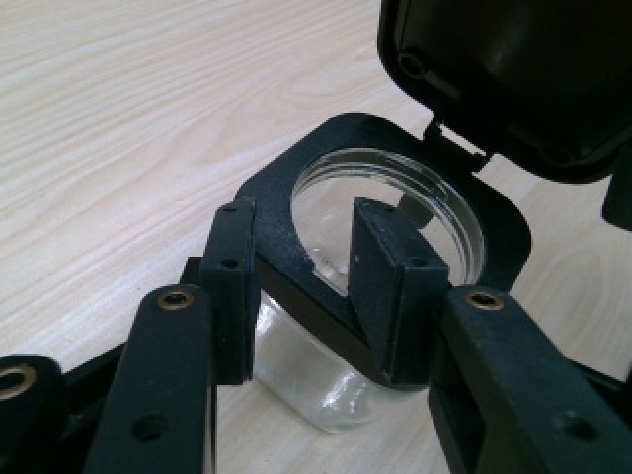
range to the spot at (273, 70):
292 mm
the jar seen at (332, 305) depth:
93 mm
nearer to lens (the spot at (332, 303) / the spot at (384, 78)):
the spot at (332, 303)
